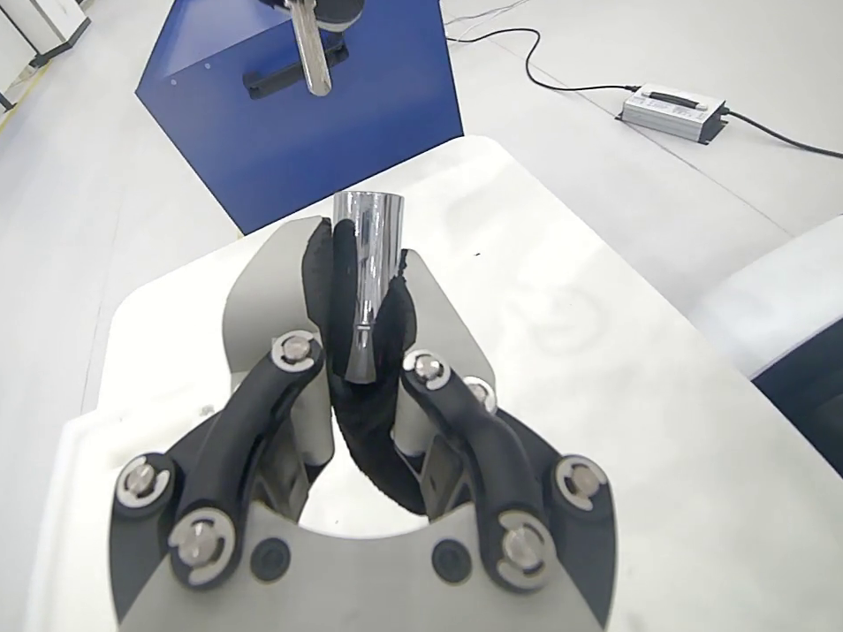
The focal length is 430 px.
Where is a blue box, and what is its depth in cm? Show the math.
Pixel: (271, 156)
Endpoints: (165, 132), (438, 5)
Apparent size = sqrt((438 - 165)**2 + (132 - 5)**2) = 301 px
Physical size ~ 40.1 cm
Depth = focal length * physical size / apparent size = 430 * 40.1 / 301 = 57.3 cm
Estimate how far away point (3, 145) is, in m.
3.62
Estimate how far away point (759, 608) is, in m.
0.22
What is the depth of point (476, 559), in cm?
5.8
